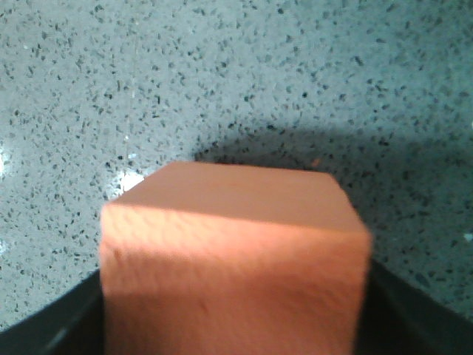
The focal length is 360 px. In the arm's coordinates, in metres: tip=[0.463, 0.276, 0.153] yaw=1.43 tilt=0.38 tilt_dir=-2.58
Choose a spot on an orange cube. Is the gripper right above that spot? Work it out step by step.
Orange cube: at (233, 251)
Spot straight below the gripper: (243, 268)
Gap right in the picture ≈ 0.006 m, ignoring height (the point only appears left of the landing spot because of the viewpoint)
Gap up in the picture ≈ 0.015 m
Picture right, in the arm's axes = (cos(yaw), sin(yaw)) = (cos(1.43), sin(1.43)) = (0.140, 0.990)
Picture up, in the arm's axes = (-sin(yaw), cos(yaw)) = (-0.990, 0.140)
Move = gap right × picture right + gap up × picture up = 0.006 × (0.140, 0.990) + 0.015 × (-0.990, 0.140) = (-0.014, 0.008) m
New position = tip + move = (0.463, 0.276) + (-0.014, 0.008) = (0.449, 0.284) m
Distance to move = √((-0.014)² + 0.008²) = 0.016 m
Lined up (within 0.02 m)? 0.016 < 0.02, so yes
